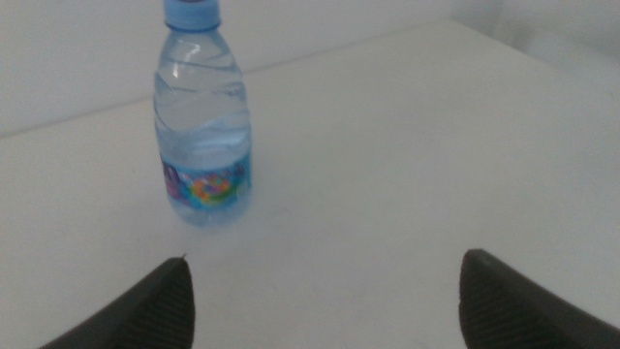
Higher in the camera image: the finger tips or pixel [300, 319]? the finger tips
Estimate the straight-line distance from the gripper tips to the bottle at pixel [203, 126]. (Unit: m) 0.184 m
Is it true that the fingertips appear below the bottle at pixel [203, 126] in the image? yes
